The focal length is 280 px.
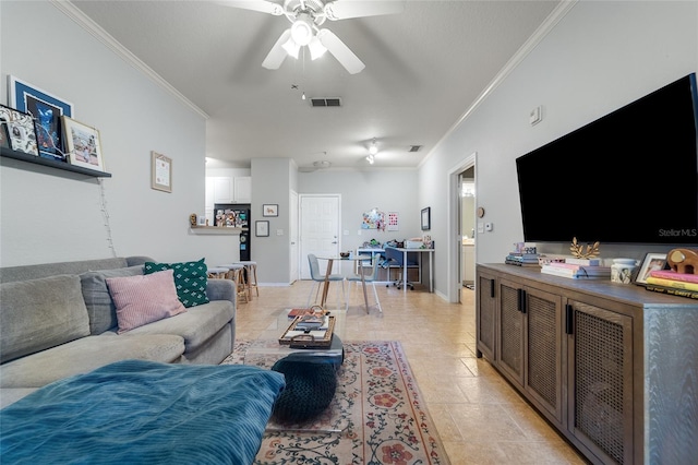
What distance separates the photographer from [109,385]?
0.95 m

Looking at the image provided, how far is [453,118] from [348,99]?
1537 millimetres

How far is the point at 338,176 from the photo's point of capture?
6594 mm

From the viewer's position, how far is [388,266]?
5.98 metres

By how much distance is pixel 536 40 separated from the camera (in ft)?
7.23

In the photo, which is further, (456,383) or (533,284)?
(456,383)

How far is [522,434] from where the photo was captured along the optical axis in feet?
4.86

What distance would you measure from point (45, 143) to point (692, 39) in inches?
139

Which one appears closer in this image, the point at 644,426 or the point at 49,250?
the point at 644,426

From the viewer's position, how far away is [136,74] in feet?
8.60

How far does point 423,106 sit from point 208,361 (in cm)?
351

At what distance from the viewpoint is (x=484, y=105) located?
3.12 m

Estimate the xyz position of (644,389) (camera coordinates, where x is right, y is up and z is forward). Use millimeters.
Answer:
(1047, -555, 979)

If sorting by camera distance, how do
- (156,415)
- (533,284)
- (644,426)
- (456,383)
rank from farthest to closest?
(456,383) → (533,284) → (644,426) → (156,415)

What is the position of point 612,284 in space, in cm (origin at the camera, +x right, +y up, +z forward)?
(128, -25, 134)

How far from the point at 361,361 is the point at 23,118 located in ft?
9.21

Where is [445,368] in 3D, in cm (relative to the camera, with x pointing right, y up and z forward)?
(78, -110, 223)

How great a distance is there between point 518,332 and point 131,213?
331 cm

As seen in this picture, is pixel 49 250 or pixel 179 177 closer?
pixel 49 250

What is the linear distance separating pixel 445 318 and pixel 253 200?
4341 mm

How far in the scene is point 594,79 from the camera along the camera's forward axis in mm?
1703

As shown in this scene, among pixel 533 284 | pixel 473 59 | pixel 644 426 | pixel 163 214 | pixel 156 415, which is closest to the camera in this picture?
pixel 156 415

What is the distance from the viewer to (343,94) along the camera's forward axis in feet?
10.3
